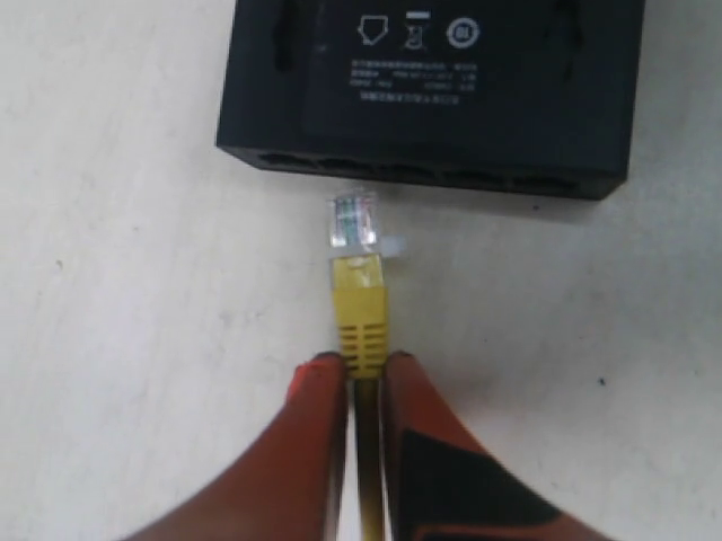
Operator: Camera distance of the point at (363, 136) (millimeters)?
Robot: Around 108 millimetres
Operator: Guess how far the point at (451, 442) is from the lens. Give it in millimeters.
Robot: Around 81 millimetres
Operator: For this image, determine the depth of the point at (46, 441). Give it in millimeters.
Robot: Around 144 millimetres
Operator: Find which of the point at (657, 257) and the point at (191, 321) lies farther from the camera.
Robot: The point at (191, 321)
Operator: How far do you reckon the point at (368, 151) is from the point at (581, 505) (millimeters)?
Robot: Around 84 millimetres
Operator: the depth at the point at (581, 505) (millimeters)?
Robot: Around 115 millimetres
